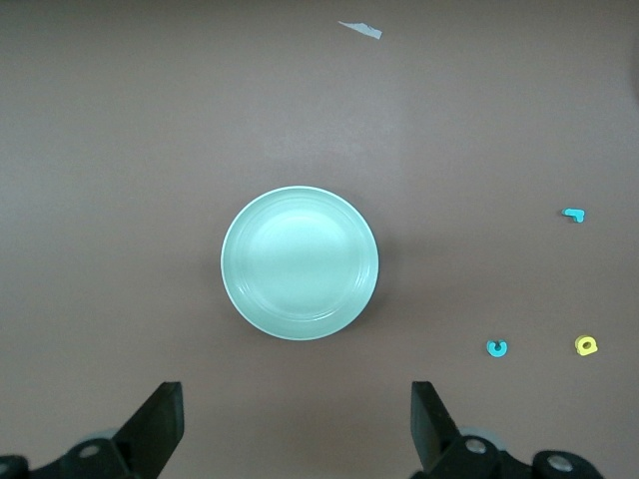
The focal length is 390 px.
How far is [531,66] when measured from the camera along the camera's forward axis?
18.79 inches

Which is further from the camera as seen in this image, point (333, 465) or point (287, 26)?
point (333, 465)

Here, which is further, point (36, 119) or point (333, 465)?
point (333, 465)

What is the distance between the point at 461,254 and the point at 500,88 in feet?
0.707

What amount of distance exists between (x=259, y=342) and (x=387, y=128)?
0.332 meters

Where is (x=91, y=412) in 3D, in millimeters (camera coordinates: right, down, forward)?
(-330, 241, 546)

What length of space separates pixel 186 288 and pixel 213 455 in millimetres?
248

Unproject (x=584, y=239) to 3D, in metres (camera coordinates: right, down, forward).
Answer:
(0.345, -0.006, 0.506)

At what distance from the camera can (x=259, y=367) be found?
53.4cm

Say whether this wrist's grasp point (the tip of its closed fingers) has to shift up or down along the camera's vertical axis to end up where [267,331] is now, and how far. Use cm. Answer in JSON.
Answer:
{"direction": "down", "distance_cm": 5.2}

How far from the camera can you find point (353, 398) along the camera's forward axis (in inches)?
21.24

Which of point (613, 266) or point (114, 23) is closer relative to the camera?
point (114, 23)

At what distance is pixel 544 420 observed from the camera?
54.2 cm

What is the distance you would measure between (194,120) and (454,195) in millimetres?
348

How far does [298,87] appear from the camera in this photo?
0.484m

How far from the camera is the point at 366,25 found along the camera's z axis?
473mm

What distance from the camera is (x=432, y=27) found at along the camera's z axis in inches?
18.60

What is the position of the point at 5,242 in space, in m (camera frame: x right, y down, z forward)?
(-0.425, -0.001, 0.514)

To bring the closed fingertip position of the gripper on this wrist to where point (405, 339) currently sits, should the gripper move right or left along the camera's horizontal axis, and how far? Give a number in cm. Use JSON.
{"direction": "right", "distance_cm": 12.4}

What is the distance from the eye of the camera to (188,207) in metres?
0.505

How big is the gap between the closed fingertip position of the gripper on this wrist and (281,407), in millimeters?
417

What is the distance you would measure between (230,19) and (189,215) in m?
0.249

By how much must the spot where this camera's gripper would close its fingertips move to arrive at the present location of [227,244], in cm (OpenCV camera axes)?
(-10.9, -6.1, 32.1)

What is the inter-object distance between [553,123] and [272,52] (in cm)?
36.6

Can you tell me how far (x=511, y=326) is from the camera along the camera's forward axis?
0.523m
